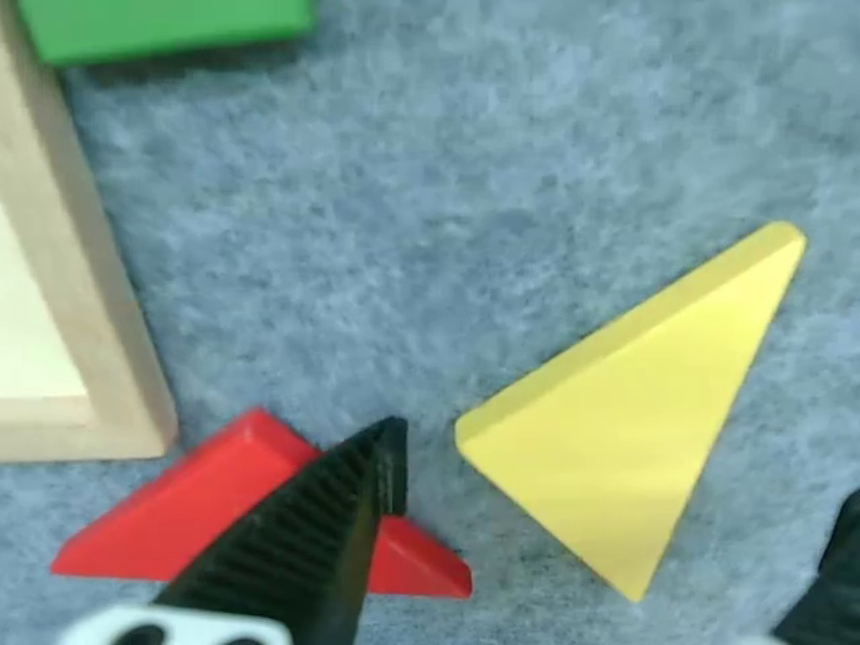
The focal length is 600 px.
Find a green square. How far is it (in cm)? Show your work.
Pixel: (161, 26)
Opposite edges: (28, 32), (305, 32)
Size in the image = 305 - 28 = 277 px
Physical size: about 3.4 cm
Distance from the camera = focal length * physical size / size in the image = 600 * 3.4 / 277 = 7.4 cm
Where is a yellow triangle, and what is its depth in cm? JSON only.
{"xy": [644, 418], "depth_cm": 10.8}
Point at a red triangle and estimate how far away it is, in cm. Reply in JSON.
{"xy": [176, 524], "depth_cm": 12.2}
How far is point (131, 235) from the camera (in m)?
0.098
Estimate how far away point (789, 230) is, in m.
0.093
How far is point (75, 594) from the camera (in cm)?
15.0
